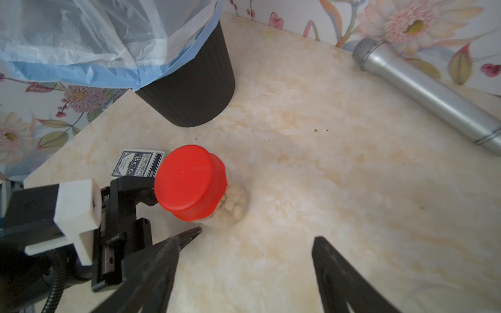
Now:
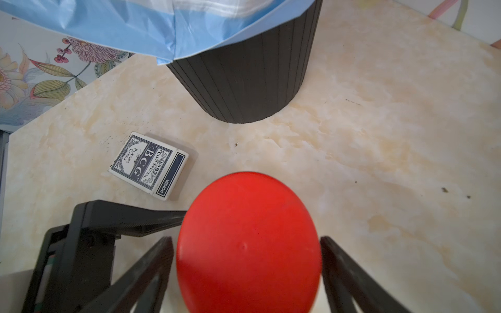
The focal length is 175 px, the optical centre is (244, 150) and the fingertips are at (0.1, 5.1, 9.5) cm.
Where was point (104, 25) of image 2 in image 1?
[106, 79]
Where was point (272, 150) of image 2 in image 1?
[219, 136]
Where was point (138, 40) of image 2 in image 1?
[123, 82]
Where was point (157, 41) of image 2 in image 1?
[131, 81]
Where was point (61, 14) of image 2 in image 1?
[87, 78]
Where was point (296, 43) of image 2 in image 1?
[210, 69]
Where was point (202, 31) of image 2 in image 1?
[152, 73]
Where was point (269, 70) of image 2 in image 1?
[199, 86]
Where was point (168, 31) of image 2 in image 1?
[136, 76]
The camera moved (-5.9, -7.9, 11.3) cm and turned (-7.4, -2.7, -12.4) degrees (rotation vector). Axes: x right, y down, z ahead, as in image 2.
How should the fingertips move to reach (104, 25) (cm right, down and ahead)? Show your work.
Same point in image 1: (106, 79)
Lens distortion: small
With the camera's turn undone = (106, 79) rotated by (7.4, 2.7, 12.4) degrees = (131, 25)
Disparity in x = 131 − 104 = 27 px
Pixels from centre = 131 − 244 = -113 px
Depth = (focal length × move right − pixels from centre × move ahead) ÷ disparity = (175 × (-5.9) − (-113) × 11.3) ÷ 27 = (-1032.5 − (-1276.9)) ÷ 27 = 244.4 ÷ 27 = 9.1 cm
Right of the camera ≈ -7.3 cm
Down from the camera ≈ -6.1 cm
From the fingertips = (right, down, depth) − fingertips = (-7.3, -6.1, 9.1) − (0.1, 5.1, 9.5) = (-7.4, -11.2, -0.4) cm
Between the fingers? no
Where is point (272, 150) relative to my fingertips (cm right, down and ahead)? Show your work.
Same point in image 1: (219, 136)
Lens distortion: small
With the camera's turn undone = (219, 136) rotated by (7.4, 2.7, 12.4) degrees = (233, 109)
Disparity in y = 109 − 150 = -41 px
Pixels from centre = 109 − 150 = -41 px
Depth = (focal length × move down − pixels from centre × move ahead) ÷ disparity = (175 × (-7.9) − (-41) × 11.3) ÷ (-41) = (-1382.5 − (-463.3)) ÷ (-41) = -919.2 ÷ (-41) = 22.4 cm
Right of the camera = (x − centre x) × depth ÷ focal length = (272 − 244) × 22.4 ÷ 175 = 3.6 cm
Down from the camera = (y − centre y) × depth ÷ focal length = (150 − 150) × 22.4 ÷ 175 = 0.0 cm
From the fingertips = (right, down, depth) − fingertips = (3.6, 0.0, 22.4) − (0.1, 5.1, 9.5) = (3.5, -5.1, 12.9) cm
Between the fingers? no
